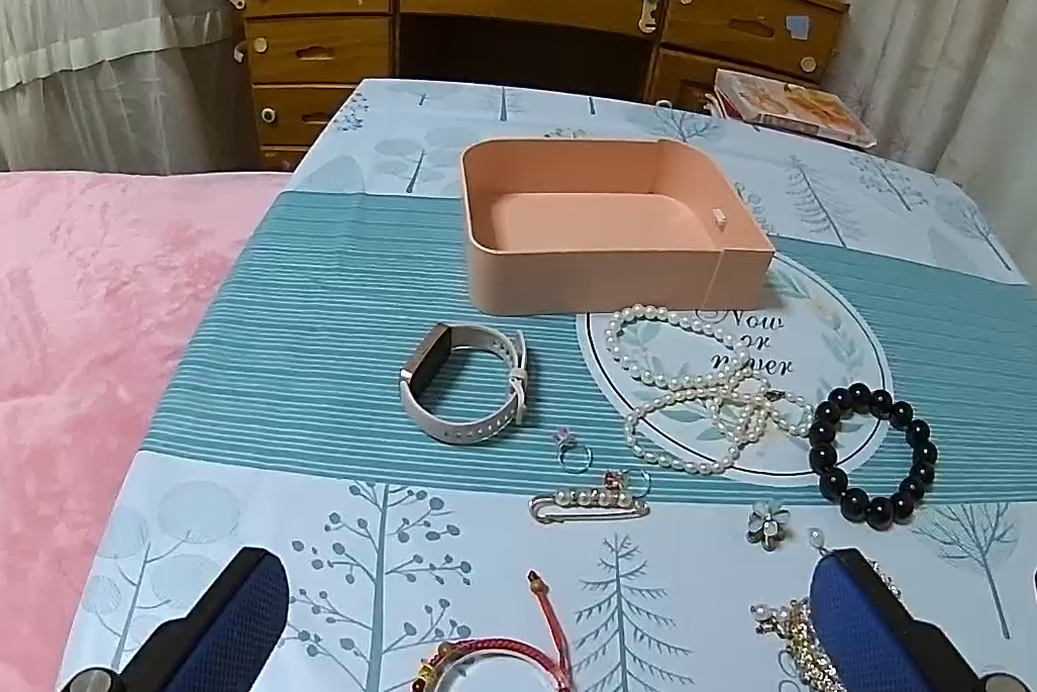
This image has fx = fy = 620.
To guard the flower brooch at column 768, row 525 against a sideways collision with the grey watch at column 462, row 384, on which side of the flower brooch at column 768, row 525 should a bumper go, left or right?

Left.

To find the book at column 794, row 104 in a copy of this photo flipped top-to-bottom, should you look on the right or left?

Right.

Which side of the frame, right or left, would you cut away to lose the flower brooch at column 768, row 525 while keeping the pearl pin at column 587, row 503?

Right.

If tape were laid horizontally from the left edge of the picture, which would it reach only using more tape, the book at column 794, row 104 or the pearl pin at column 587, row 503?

The book.

